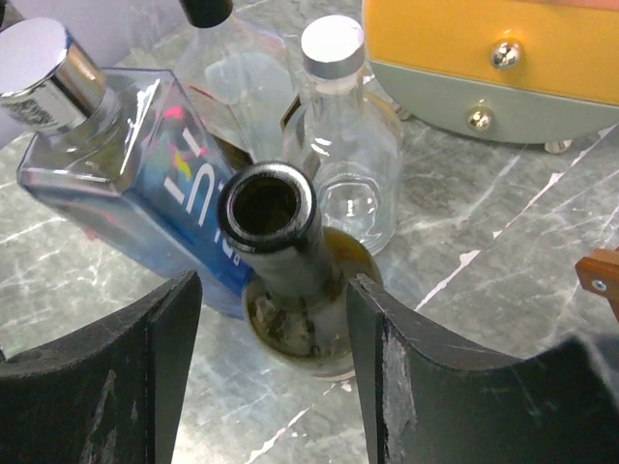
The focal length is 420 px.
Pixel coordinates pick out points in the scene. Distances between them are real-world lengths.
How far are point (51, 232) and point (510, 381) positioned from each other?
53.8cm

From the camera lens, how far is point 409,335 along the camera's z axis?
0.284 feet

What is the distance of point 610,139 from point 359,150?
0.30 m

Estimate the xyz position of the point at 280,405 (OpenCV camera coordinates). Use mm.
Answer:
(-26, 154, 372)

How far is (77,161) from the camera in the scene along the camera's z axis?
15.0cm

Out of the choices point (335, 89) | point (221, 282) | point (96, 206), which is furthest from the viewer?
point (221, 282)

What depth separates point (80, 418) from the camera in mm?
64

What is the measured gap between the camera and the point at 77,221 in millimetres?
187

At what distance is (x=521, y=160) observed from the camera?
1.413 feet

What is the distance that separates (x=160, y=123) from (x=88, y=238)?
360 millimetres

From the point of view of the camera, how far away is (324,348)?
0.670 ft

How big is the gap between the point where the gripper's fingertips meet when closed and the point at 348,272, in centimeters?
5.5

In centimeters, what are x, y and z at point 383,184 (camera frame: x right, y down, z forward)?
(5.5, -3.6, 31.7)

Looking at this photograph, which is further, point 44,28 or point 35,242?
point 35,242

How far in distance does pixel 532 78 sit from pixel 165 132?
29.7 centimetres

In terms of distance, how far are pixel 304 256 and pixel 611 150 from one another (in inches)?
16.82

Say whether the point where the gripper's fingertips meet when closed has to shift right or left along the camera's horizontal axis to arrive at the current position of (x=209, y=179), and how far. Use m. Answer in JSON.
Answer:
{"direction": "left", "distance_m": 0.038}

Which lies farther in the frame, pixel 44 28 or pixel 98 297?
pixel 98 297

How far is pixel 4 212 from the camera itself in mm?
494

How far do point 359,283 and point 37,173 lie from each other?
0.418ft

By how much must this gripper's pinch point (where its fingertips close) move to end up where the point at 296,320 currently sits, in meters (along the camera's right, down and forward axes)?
(0.007, 0.022, 0.042)

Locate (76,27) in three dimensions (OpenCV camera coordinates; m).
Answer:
(-0.298, -0.262, 0.518)

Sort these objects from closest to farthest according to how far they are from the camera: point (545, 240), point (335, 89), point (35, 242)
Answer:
point (335, 89), point (545, 240), point (35, 242)

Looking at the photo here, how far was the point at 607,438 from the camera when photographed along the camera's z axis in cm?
3.3

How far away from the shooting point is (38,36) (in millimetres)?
132

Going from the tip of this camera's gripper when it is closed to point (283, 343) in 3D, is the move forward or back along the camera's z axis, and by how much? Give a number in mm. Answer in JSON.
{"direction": "forward", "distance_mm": 55}

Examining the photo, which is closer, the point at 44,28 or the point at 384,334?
the point at 384,334
